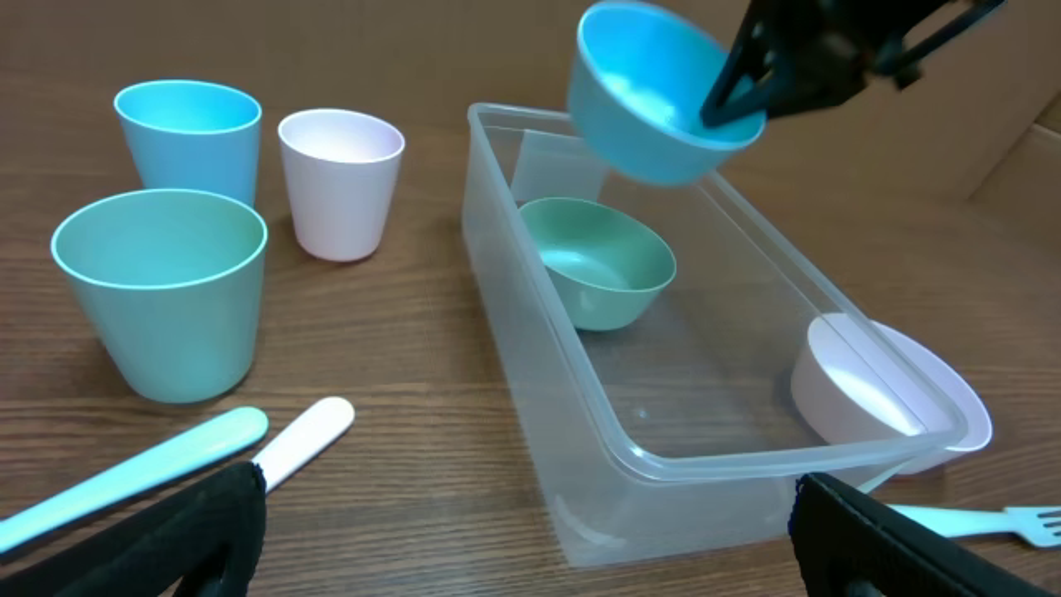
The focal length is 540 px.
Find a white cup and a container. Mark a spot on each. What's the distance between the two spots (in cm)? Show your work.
White cup: pixel (340, 146), depth ≈ 37.0 cm
Container: pixel (672, 441), depth ≈ 32.4 cm
Difference in the image plane ≈ 28.9 cm
Depth difference = 37.0 - 32.4 = 4.6 cm
Distance = √(difference in the image plane² + depth difference²) = √(28.9² + 4.6²) = 29.3 cm
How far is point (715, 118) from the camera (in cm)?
33.4
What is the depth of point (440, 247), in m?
0.420
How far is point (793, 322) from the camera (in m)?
0.336
